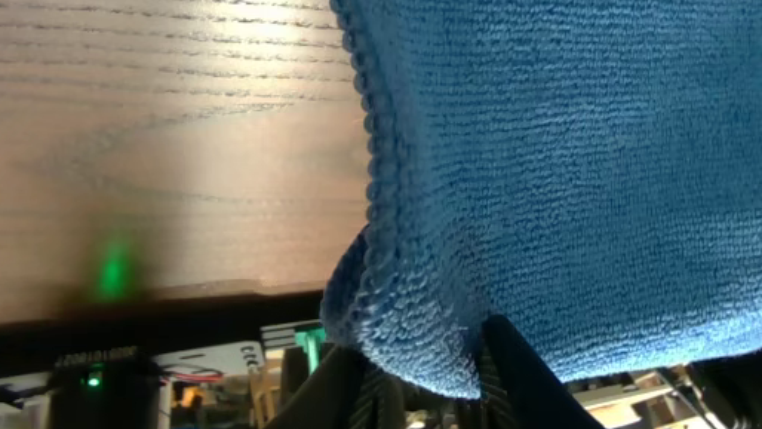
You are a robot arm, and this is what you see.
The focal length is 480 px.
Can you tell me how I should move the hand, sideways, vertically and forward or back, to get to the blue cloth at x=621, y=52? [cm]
Move the gripper 6.1 centimeters right, 3.9 centimeters up and 7.6 centimeters forward.
